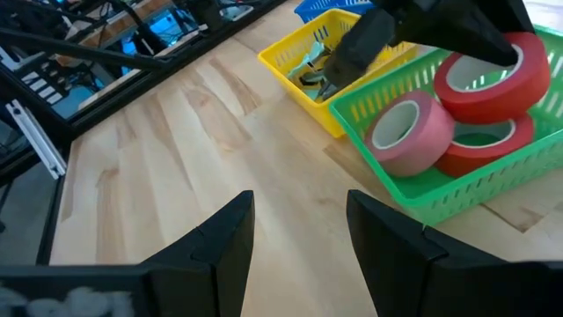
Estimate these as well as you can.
Distance between end-effector fingertips and the pink roll at (409, 135)? [m]
0.117 metres
Does the end effector have to travel left to line up with the red tape roll at (486, 105)?
no
How far does the yellow bin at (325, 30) sit to either side of the jaws? [m]
right 0.045 metres
In the wrist cam view, is the red tape roll at (486, 105) up or down from where the gripper points, and by how much? [m]
up 0.023 metres
Need depth of the yellow bin from the camera. [m]
0.355 metres
Wrist camera view: which way, up or down, to aim the gripper at the yellow bin?
up
